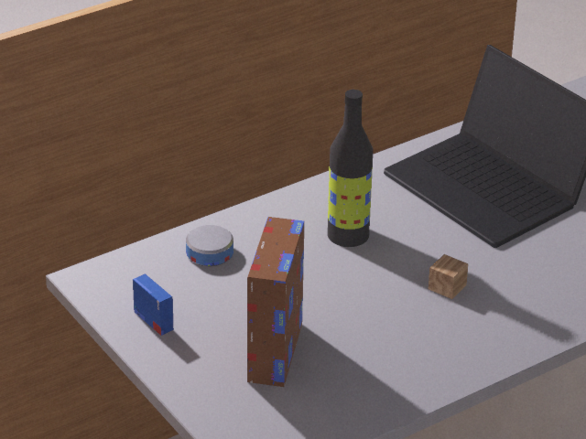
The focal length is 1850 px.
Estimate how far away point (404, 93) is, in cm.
404.3
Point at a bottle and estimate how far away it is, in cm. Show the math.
Location: (350, 178)
Edges: (330, 167), (372, 169)
Span in the image = √((372 - 330)² + (169 - 167)²) = 42 px
Real span ≈ 7.4 cm
Distance from the camera = focal length · real span / span in the image = 1850 · 7.4 / 42 = 326.0 cm
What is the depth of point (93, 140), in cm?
360.8
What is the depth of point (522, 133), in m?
3.51
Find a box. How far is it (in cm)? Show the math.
Location: (275, 301)
Edges: (273, 385), (276, 218)
Span in the image = √((276 - 273)² + (385 - 218)²) = 167 px
Real span ≈ 27.3 cm
Distance from the camera = focal length · real span / span in the image = 1850 · 27.3 / 167 = 302.4 cm
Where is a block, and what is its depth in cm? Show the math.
Location: (448, 276)
Edges: (441, 293), (455, 258)
Span in the image = √((455 - 441)² + (293 - 258)²) = 38 px
Real span ≈ 6.5 cm
Distance from the camera = focal length · real span / span in the image = 1850 · 6.5 / 38 = 316.4 cm
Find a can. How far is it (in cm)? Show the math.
Location: (210, 245)
Edges: (186, 245), (233, 245)
Span in the image = 233 - 186 = 47 px
Real span ≈ 8.2 cm
Distance from the camera = focal length · real span / span in the image = 1850 · 8.2 / 47 = 322.8 cm
